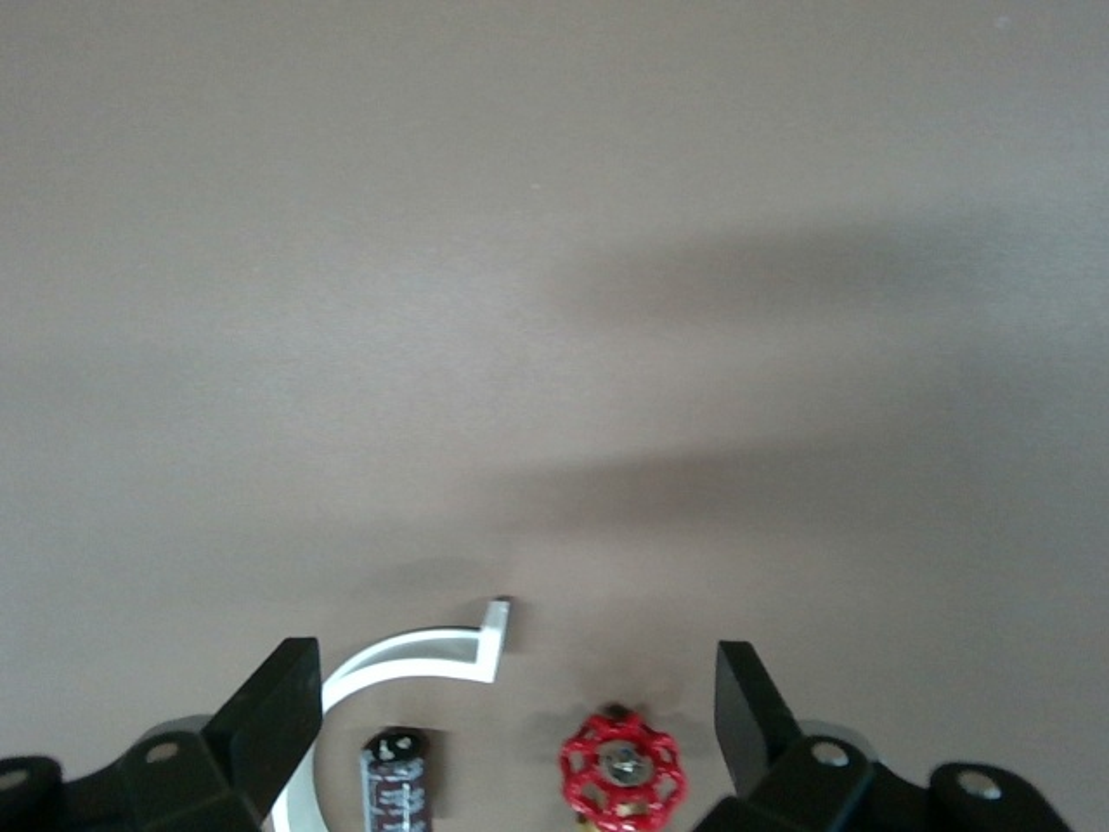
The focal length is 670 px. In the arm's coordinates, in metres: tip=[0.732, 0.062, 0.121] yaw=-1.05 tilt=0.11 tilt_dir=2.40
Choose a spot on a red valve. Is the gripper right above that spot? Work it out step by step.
Red valve: pixel (622, 770)
Where the gripper would land: (568, 532)
Offset right in the image ≈ 0.024 m
Offset up in the image ≈ -0.090 m
Image right, in the arm's axes = (cos(yaw), sin(yaw)) = (cos(-1.05), sin(-1.05)) = (0.498, -0.867)
Image up, in the arm's axes = (-sin(yaw), cos(yaw)) = (0.867, 0.498)
Move = offset right × image right + offset up × image up = 0.024 × (0.498, -0.867) + (-0.090) × (0.867, 0.498) = (-0.066, -0.066) m
Target = tip + move = (0.732, 0.062) + (-0.066, -0.066) = (0.666, -0.004) m
Distance to move = √((-0.066)² + (-0.066)²) = 0.093 m
Lined up (within 0.02 m)? 0.093 ≥ 0.02, so no
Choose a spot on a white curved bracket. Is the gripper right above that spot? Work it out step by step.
White curved bracket: pixel (408, 668)
Where the gripper would land: (568, 532)
Offset right in the image ≈ -0.066 m
Offset up in the image ≈ -0.052 m
Image right, in the arm's axes = (cos(yaw), sin(yaw)) = (cos(-1.05), sin(-1.05)) = (0.498, -0.867)
Image up, in the arm's axes = (-sin(yaw), cos(yaw)) = (0.867, 0.498)
Move = offset right × image right + offset up × image up = -0.066 × (0.498, -0.867) + (-0.052) × (0.867, 0.498) = (-0.078, 0.031) m
Target = tip + move = (0.732, 0.062) + (-0.078, 0.031) = (0.654, 0.093) m
Distance to move = √((-0.078)² + 0.031²) = 0.084 m
Lined up (within 0.02 m)? 0.084 ≥ 0.02, so no
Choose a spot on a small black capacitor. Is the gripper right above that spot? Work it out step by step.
Small black capacitor: pixel (397, 782)
Where the gripper would land: (568, 532)
Offset right in the image ≈ -0.073 m
Offset up in the image ≈ -0.105 m
Image right, in the arm's axes = (cos(yaw), sin(yaw)) = (cos(-1.05), sin(-1.05)) = (0.498, -0.867)
Image up, in the arm's axes = (-sin(yaw), cos(yaw)) = (0.867, 0.498)
Move = offset right × image right + offset up × image up = -0.073 × (0.498, -0.867) + (-0.105) × (0.867, 0.498) = (-0.127, 0.011) m
Target = tip + move = (0.732, 0.062) + (-0.127, 0.011) = (0.605, 0.073) m
Distance to move = √((-0.127)² + 0.011²) = 0.127 m
Lined up (within 0.02 m)? 0.127 ≥ 0.02, so no
